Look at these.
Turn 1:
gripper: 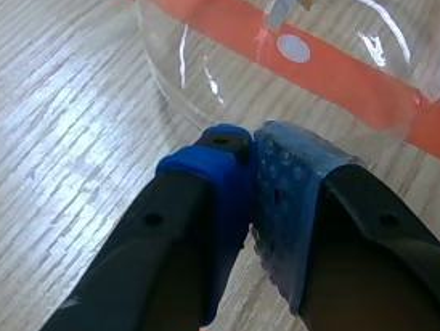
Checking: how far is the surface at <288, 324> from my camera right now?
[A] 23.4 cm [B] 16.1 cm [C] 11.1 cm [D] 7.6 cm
[B] 16.1 cm

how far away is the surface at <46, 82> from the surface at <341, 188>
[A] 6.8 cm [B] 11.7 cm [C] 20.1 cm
[B] 11.7 cm

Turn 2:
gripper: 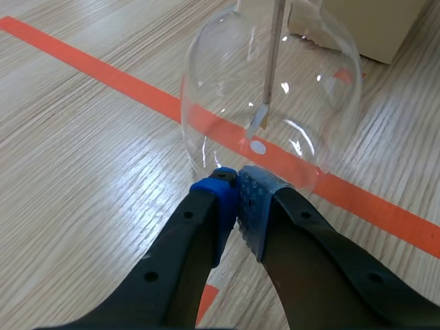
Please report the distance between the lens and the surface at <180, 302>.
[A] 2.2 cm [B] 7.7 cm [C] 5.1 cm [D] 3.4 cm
[B] 7.7 cm

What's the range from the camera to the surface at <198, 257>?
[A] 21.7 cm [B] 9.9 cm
[B] 9.9 cm

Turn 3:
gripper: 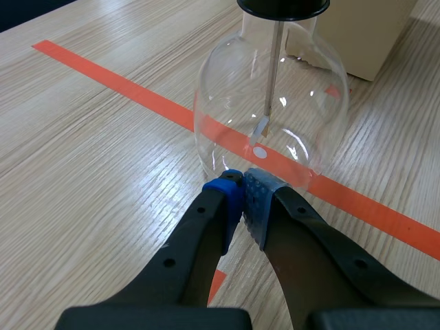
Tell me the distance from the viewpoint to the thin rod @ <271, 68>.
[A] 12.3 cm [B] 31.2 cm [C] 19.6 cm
[A] 12.3 cm

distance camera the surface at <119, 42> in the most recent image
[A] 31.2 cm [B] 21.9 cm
[A] 31.2 cm

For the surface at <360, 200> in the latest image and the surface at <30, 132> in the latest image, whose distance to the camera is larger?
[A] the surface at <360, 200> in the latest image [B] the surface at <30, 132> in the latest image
[B] the surface at <30, 132> in the latest image

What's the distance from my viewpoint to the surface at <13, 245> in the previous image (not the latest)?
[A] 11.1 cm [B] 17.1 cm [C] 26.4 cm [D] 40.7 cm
[B] 17.1 cm

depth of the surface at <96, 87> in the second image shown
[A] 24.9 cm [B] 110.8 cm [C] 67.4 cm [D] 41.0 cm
[A] 24.9 cm

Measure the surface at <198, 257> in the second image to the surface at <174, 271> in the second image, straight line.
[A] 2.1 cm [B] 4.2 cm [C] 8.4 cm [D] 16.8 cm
[A] 2.1 cm

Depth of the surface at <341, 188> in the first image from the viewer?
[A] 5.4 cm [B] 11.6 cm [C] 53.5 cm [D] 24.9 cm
[B] 11.6 cm

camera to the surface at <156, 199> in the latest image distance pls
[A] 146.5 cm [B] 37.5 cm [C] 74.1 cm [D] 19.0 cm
[D] 19.0 cm

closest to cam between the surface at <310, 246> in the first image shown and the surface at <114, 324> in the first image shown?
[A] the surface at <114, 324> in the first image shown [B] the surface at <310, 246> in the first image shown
[A] the surface at <114, 324> in the first image shown

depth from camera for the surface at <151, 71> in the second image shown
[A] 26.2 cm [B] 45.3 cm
[A] 26.2 cm

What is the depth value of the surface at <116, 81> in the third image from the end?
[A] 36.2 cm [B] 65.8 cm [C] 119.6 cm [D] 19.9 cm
[D] 19.9 cm

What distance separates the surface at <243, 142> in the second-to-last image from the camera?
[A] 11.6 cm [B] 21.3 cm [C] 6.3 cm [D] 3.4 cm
[B] 21.3 cm

